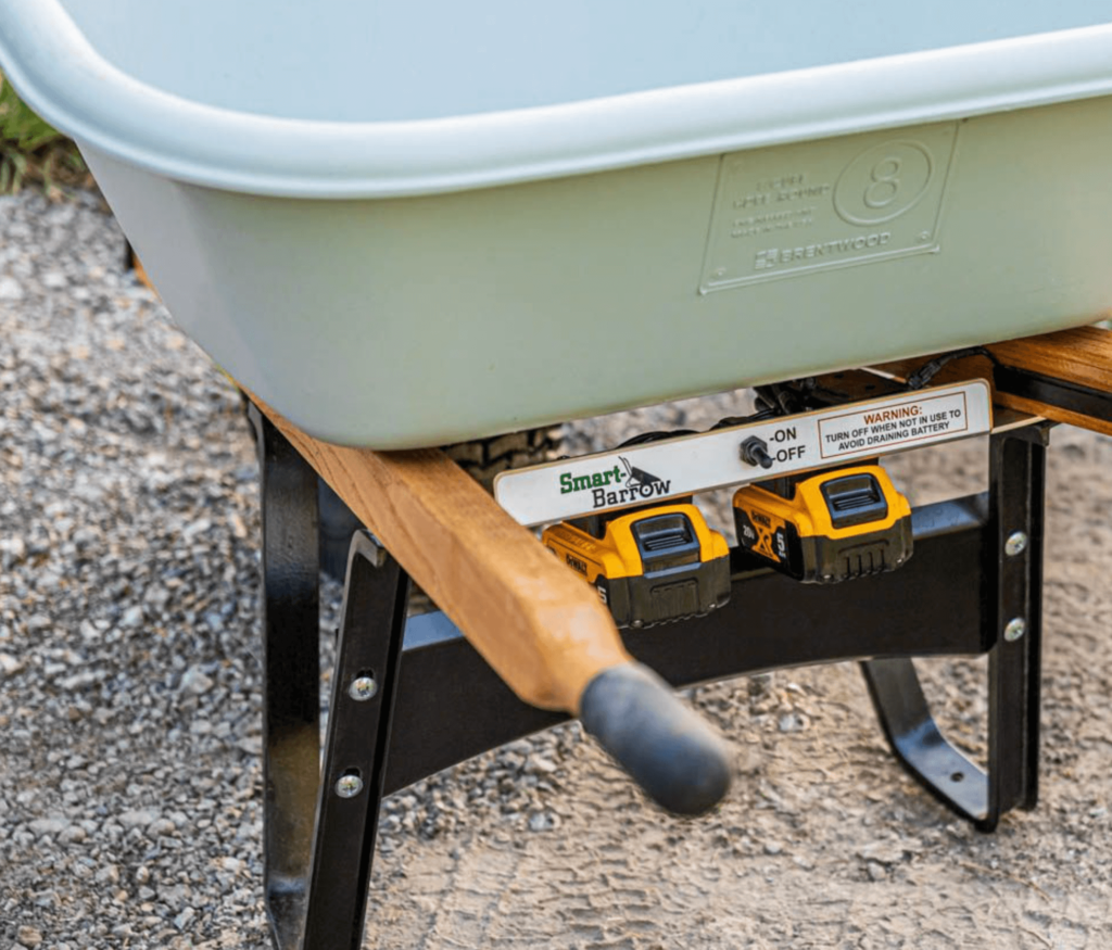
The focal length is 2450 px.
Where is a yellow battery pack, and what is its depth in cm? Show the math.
Location: (647, 562)
Endpoints: (541, 539), (728, 579)
Size in the image = √((728 - 541)² + (579 - 539)²) = 191 px
Physical size ≈ 11.5 cm
Depth = focal length × physical size / size in the image = 2450 × 11.5 / 191 = 147.5 cm
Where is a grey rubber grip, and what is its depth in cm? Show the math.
Location: (657, 738)
Endpoints: (595, 676), (721, 800)
Size in the image = √((721 - 595)² + (800 - 676)²) = 177 px
Physical size ≈ 8.1 cm
Depth = focal length × physical size / size in the image = 2450 × 8.1 / 177 = 112.1 cm
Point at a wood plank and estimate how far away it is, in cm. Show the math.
Location: (476, 568)
Endpoints: (249, 394), (596, 674)
Size in the image = √((596 - 249)² + (674 - 394)²) = 446 px
Physical size ≈ 23.3 cm
Depth = focal length × physical size / size in the image = 2450 × 23.3 / 446 = 128.0 cm
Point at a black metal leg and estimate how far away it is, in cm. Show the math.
Location: (1005, 653)
Endpoints: (955, 810), (1034, 426)
Size in the image = √((1034 - 955)² + (810 - 426)²) = 392 px
Physical size ≈ 30.1 cm
Depth = focal length × physical size / size in the image = 2450 × 30.1 / 392 = 188.1 cm
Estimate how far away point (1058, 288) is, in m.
1.504
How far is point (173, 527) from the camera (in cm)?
241.5
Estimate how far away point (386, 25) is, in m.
1.747
